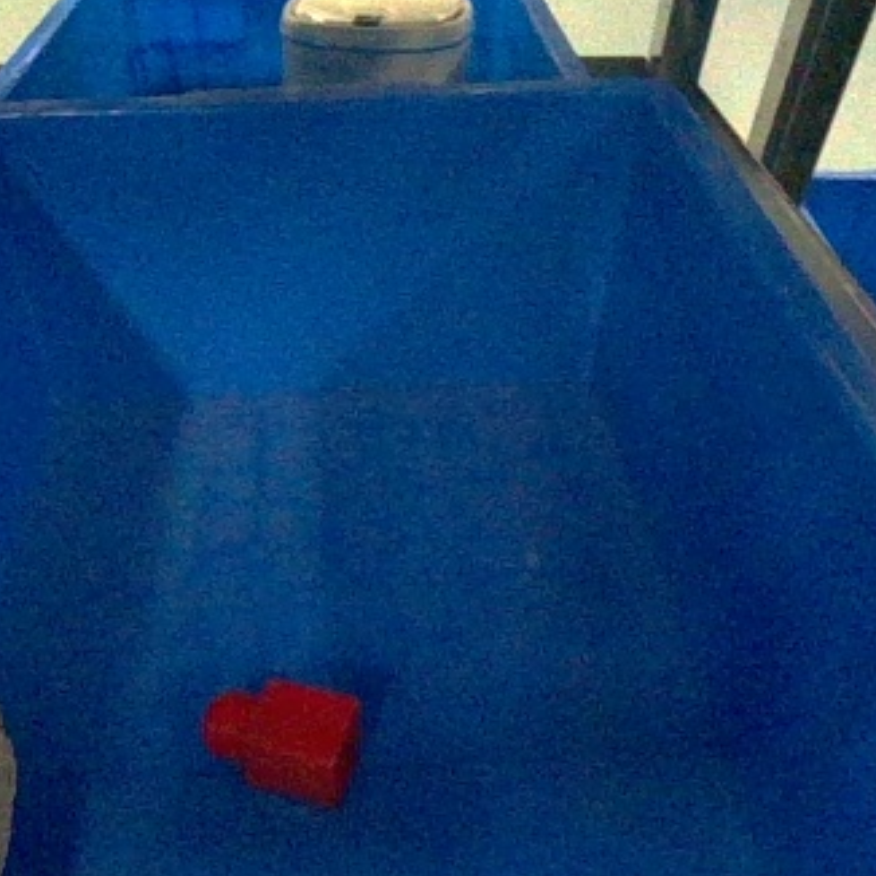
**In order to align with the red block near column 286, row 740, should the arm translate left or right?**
left

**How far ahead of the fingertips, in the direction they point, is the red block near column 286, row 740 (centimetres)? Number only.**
23

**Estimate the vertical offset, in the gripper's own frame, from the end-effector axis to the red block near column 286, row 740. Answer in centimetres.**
down 21

